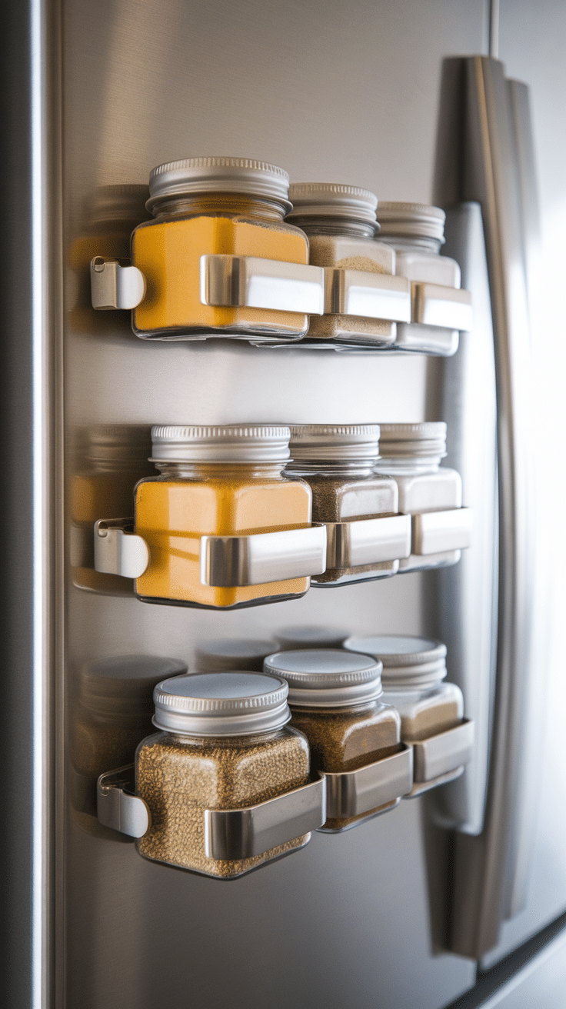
Guess the length of the vertical chrome handle located at (514, 492).
A: 288.7 cm B: 78.8 cm C: 41.2 cm D: 150.8 cm
Answer:
C: 41.2 cm
What would the white jar lid located at (218, 178) measure tip to tip?
A: 3.0 cm B: 4.8 cm
Answer:
B: 4.8 cm
Which is further off, the white jar lid located at (218, 178) or the vertical chrome handle located at (514, 492)?
A: the vertical chrome handle B: the white jar lid
Answer:
A: the vertical chrome handle
